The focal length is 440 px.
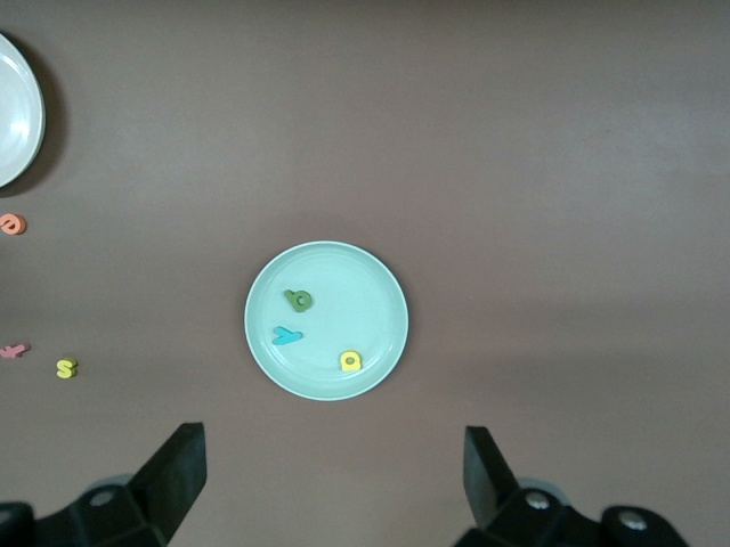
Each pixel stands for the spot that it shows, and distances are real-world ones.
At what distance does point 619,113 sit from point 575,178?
90 mm

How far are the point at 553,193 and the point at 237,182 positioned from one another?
0.384 meters

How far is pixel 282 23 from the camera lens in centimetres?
51.3

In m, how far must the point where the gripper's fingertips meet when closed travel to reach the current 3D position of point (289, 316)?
0.399

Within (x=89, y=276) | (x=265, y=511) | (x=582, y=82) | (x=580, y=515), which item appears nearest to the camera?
(x=580, y=515)

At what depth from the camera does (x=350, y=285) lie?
21.54 inches

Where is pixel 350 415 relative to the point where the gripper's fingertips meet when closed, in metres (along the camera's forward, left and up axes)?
(0.412, 0.012, -0.123)

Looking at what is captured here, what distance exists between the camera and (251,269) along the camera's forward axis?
0.553 meters

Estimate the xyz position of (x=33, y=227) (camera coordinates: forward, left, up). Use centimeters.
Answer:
(55.1, 42.1, 6.1)

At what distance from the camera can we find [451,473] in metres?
0.584

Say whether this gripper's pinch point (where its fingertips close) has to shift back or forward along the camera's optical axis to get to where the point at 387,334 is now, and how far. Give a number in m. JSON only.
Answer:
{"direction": "forward", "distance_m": 0.387}

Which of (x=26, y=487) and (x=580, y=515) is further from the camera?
(x=26, y=487)

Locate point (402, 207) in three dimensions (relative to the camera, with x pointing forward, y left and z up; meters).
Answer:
(0.539, -0.042, 0.082)

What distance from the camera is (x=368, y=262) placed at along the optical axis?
20.93 inches

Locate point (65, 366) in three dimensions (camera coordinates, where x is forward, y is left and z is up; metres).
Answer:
(0.567, 0.392, -0.118)

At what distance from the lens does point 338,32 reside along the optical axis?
1.683 ft

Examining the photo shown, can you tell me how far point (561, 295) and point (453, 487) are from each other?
0.290 m

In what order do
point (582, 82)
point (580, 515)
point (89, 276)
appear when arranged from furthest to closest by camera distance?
point (89, 276) > point (582, 82) > point (580, 515)

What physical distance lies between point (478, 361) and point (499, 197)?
207 millimetres

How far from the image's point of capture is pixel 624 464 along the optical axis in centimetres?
57.7

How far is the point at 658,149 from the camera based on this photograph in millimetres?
524

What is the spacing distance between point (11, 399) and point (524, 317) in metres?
0.680

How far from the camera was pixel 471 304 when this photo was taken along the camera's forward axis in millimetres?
553

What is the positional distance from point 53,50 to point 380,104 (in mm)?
395

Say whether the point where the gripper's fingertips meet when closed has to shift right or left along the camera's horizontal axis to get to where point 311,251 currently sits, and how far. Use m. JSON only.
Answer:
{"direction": "left", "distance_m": 0.056}

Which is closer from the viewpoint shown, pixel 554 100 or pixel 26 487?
pixel 554 100

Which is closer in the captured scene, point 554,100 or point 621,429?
point 554,100
